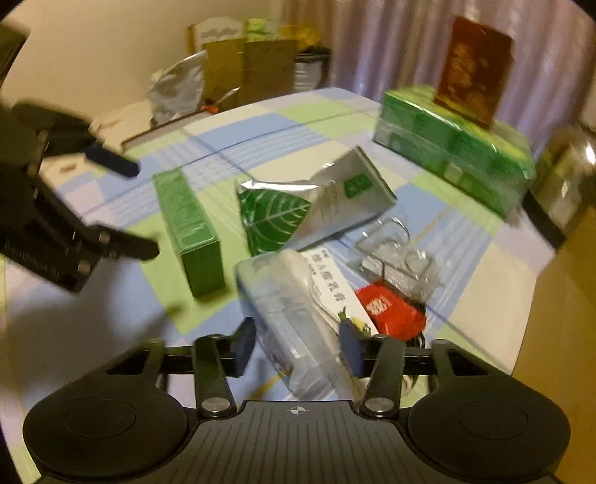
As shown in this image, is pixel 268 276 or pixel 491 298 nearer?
pixel 268 276

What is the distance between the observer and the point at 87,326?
0.180 m

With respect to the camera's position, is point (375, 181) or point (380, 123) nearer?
point (375, 181)

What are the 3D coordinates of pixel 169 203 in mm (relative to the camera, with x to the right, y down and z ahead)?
(-101, -41, 204)

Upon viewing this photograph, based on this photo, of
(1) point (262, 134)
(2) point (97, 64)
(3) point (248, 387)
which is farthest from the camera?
(2) point (97, 64)

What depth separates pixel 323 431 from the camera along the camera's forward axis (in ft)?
0.157

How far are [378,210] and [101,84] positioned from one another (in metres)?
1.626

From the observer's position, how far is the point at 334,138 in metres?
0.426

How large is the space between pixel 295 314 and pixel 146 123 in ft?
4.062

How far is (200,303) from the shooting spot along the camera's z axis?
210 millimetres

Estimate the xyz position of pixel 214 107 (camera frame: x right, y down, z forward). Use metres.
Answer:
(-0.340, -0.614, 0.999)

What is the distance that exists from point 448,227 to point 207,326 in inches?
11.45

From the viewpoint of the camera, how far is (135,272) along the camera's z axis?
22.1cm

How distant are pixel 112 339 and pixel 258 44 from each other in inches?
46.39

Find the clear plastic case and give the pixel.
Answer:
(294,328)

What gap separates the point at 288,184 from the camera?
0.249 metres

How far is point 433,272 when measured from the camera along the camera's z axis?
22.3cm

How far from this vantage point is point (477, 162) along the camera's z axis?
1.062 feet
